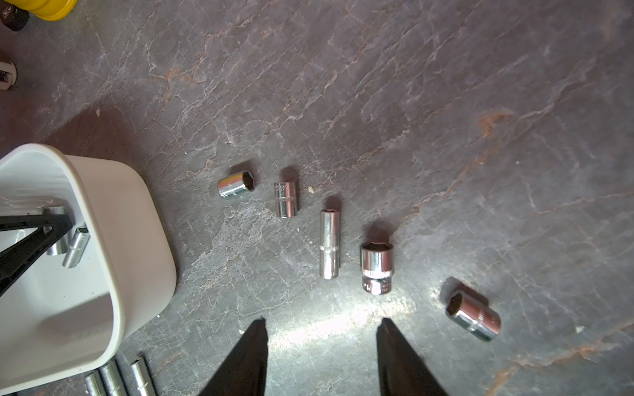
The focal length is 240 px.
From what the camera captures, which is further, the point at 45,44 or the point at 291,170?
the point at 45,44

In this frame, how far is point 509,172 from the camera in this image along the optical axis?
0.505 feet

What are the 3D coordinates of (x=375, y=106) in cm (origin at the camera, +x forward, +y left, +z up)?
(17.2, -4.3, 6.2)

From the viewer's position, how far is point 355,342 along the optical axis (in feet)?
0.626

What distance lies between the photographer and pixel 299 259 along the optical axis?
19.8 cm

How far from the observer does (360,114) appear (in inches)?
6.90

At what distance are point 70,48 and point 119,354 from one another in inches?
12.01

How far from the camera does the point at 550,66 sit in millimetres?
144

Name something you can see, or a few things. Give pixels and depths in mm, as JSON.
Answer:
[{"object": "box", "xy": [130, 225], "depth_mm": 192}, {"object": "socket", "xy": [58, 247], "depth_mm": 255}]

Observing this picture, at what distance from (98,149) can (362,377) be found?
1.063ft

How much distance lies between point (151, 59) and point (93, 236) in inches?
6.06

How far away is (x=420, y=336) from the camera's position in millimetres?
177

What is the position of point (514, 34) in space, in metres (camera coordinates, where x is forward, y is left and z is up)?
(0.147, -0.123, 0.095)

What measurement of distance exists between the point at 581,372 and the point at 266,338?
0.680 feet

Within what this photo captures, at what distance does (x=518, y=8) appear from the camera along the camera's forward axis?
5.72 inches

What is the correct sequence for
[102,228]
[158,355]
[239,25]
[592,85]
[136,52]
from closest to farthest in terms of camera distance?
[592,85] → [102,228] → [239,25] → [136,52] → [158,355]

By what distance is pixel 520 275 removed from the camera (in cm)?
15.7

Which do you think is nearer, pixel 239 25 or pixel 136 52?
pixel 239 25
